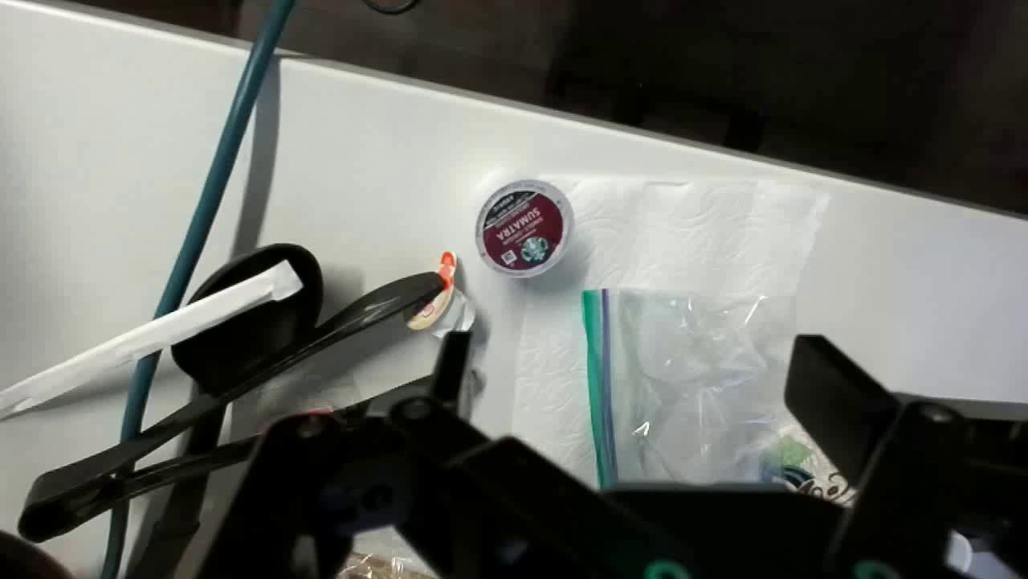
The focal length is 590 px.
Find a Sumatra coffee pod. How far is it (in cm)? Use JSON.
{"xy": [523, 229], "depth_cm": 29.5}
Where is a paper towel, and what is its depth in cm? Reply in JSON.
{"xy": [555, 386], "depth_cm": 38.7}
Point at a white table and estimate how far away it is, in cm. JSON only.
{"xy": [361, 153], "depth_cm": 29.5}
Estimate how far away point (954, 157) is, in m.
1.397
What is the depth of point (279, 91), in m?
0.275
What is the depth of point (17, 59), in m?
0.246
